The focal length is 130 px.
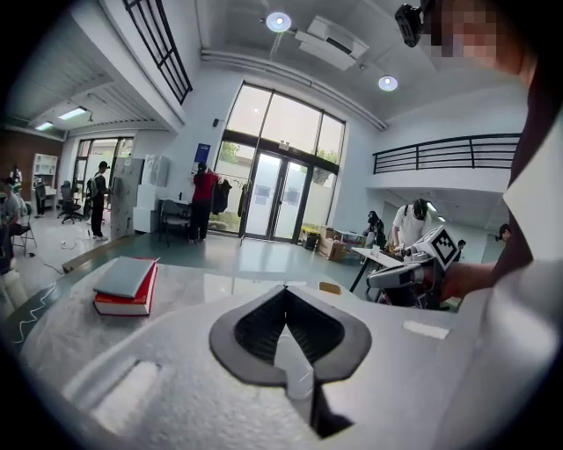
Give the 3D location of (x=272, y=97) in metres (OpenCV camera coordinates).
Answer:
(-0.320, -3.559, 2.995)

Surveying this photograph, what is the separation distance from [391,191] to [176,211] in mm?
6902

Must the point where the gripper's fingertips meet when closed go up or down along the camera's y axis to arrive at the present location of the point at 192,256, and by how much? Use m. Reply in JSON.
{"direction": "down", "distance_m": 0.524}

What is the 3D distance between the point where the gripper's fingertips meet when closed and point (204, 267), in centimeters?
206.7

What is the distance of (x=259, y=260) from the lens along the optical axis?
242.2cm

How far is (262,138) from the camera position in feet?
10.262

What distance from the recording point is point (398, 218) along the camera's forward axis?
1.592 metres

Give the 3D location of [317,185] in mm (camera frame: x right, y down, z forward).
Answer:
(1018, -1068, 3864)

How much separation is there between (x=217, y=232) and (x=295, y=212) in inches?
86.36

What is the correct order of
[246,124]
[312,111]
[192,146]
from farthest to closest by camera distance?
[312,111] > [246,124] > [192,146]

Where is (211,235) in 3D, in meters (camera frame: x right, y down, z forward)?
(-1.762, 0.366, 3.014)

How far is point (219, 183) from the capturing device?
2718 millimetres

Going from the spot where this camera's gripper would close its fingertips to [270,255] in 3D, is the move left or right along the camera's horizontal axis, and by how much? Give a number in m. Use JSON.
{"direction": "left", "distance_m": 0.282}

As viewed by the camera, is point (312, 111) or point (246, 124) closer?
point (246, 124)

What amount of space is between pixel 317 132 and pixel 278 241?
11.544ft

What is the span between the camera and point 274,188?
11.484ft

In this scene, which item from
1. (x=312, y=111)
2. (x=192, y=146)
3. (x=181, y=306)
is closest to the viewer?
(x=181, y=306)

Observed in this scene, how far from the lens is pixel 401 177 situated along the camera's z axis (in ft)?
9.552

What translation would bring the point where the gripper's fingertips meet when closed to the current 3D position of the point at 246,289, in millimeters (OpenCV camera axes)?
(-159, 231, 393)

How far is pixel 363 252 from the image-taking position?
59.20 inches

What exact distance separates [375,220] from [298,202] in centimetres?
217.8

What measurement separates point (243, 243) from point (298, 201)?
191.5 centimetres

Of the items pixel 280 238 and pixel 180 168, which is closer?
pixel 180 168

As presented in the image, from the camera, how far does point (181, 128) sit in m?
2.278

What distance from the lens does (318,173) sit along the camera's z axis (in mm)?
3809

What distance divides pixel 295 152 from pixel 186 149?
2.762 meters
